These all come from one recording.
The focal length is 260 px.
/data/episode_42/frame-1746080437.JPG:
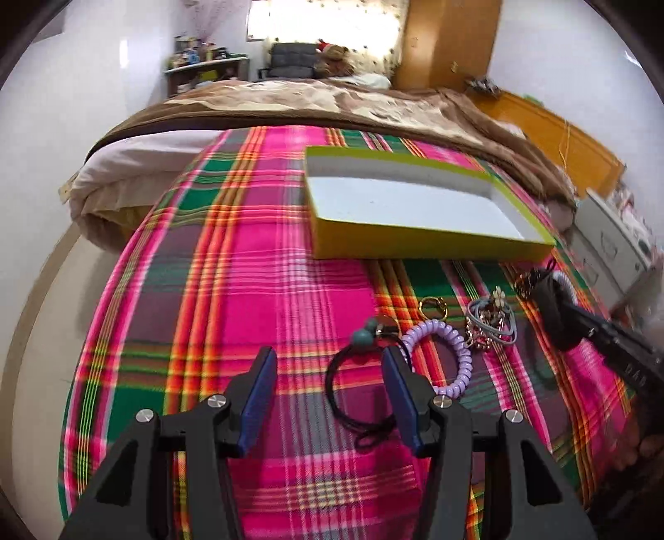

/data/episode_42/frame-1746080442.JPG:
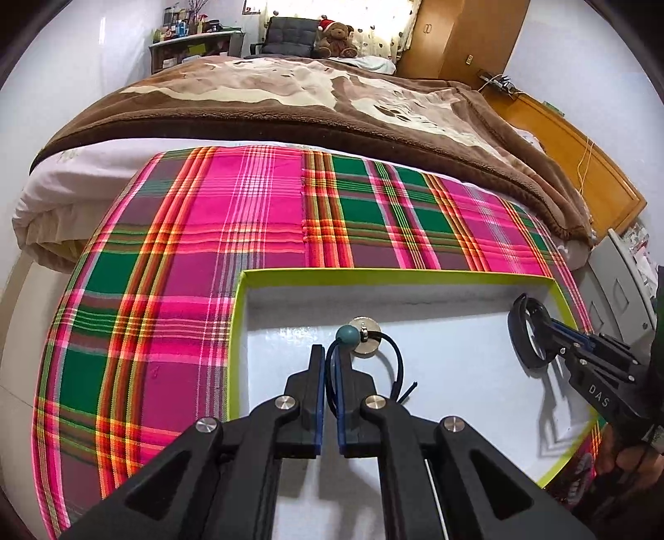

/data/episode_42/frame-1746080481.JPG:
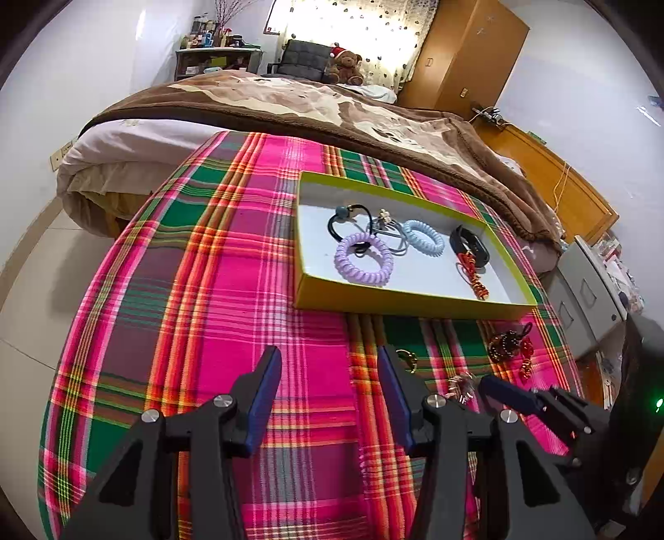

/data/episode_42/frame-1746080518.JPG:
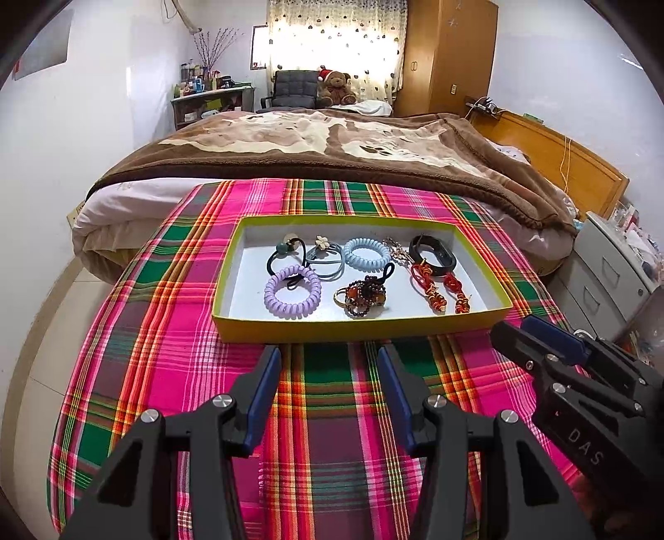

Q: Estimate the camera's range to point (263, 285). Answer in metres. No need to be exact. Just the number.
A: 0.25
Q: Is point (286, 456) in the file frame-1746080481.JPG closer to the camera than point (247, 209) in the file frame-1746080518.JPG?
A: Yes.
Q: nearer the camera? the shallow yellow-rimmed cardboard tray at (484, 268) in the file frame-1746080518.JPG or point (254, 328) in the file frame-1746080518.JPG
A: point (254, 328) in the file frame-1746080518.JPG
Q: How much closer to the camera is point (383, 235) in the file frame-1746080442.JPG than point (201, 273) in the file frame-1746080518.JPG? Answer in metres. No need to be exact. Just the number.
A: 0.05
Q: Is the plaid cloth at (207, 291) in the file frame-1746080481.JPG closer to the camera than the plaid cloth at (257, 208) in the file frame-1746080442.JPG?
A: Yes.
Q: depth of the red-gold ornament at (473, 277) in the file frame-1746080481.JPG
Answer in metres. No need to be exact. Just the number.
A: 0.26
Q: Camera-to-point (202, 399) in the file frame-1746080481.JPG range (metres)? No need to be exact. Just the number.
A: 0.12
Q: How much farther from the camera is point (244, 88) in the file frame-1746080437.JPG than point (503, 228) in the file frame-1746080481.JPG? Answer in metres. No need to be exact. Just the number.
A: 0.60
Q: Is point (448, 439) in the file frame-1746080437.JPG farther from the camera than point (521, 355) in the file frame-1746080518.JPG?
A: No.
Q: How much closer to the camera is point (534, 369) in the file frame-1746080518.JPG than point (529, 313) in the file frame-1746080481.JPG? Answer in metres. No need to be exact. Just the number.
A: 0.18
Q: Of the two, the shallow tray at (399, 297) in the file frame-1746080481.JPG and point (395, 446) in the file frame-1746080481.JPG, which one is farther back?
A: shallow tray at (399, 297) in the file frame-1746080481.JPG
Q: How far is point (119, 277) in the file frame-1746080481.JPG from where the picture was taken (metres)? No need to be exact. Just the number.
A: 0.15
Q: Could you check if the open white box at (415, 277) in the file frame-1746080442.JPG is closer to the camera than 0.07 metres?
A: No.
